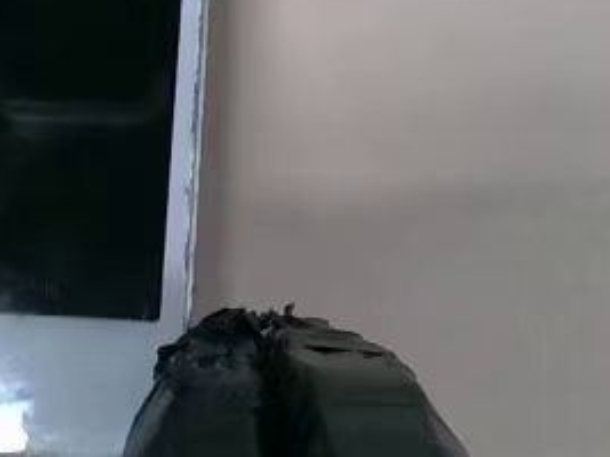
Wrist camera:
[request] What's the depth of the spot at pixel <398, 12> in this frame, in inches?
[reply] 5.3 in
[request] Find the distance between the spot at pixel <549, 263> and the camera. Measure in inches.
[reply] 4.9 in
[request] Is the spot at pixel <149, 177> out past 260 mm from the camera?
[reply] no
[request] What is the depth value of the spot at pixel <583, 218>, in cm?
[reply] 12.9 cm
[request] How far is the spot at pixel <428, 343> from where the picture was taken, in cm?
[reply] 11.8 cm
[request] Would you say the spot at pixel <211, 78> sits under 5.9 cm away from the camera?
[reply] no
